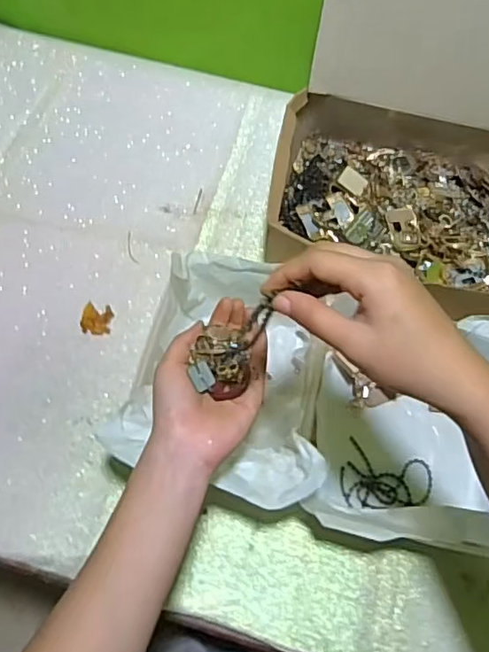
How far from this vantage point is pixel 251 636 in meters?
0.541

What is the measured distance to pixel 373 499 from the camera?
0.566m

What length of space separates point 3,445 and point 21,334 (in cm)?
11.1

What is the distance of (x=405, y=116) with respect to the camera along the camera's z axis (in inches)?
23.82

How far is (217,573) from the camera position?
558 mm

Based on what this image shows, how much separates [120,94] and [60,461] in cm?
45.6

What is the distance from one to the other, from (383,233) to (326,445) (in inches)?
8.87

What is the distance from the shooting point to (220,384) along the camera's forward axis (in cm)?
45.7

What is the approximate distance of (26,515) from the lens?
0.576 metres

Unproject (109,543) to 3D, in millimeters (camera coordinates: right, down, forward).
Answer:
(-82, 127, 395)

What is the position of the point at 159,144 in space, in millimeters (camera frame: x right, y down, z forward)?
(-108, -243, 708)

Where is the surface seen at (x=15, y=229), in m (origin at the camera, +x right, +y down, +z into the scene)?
(-0.263, -0.122, 0.665)

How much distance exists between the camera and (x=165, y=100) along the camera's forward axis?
72.5 cm

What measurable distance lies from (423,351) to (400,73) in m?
0.402

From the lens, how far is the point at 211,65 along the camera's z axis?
0.721 m

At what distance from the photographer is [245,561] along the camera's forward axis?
1.835 ft

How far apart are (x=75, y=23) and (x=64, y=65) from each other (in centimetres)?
6.2
